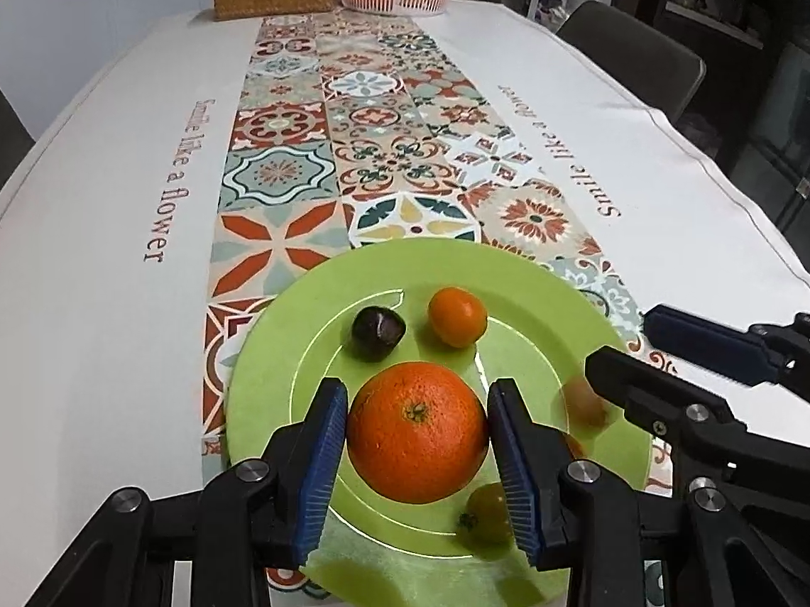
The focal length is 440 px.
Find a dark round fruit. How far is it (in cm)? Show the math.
Position in the image: (377, 329)
Endpoints: (357, 352), (393, 310)
Size in the image = sqrt((393 - 357)^2 + (352 - 310)^2) = 55 px
Real size: about 2.9 cm
Depth = focal length * real size / size in the image = 440 * 2.9 / 55 = 23.2 cm
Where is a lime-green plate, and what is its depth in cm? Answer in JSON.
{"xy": [388, 557], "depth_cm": 15.7}
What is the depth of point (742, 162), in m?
1.149
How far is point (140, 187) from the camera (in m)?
0.328
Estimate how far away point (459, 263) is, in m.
0.273
